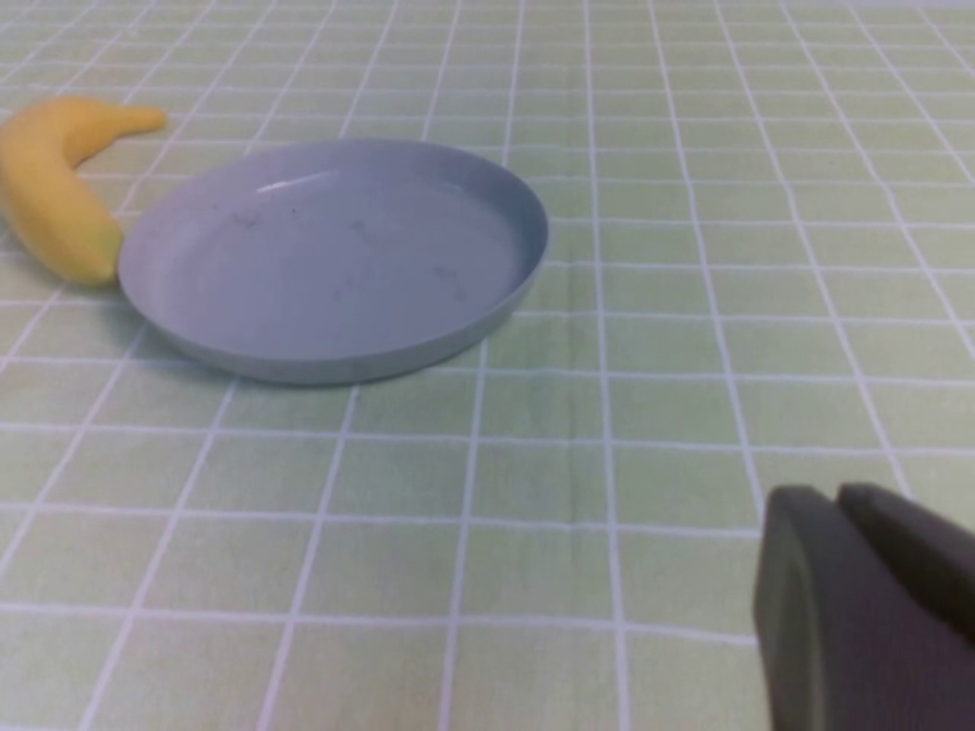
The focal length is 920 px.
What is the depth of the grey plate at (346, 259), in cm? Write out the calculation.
Physical size ≈ 18.5 cm
Opposite edges: (121, 283), (547, 242)
Apparent size = √((547 - 121)² + (283 - 242)²) = 428 px
Depth = focal length · physical size / apparent size = 920 · 18.5 / 428 = 39.8 cm
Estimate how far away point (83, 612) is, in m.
0.286
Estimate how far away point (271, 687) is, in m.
0.267
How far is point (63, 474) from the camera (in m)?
0.329
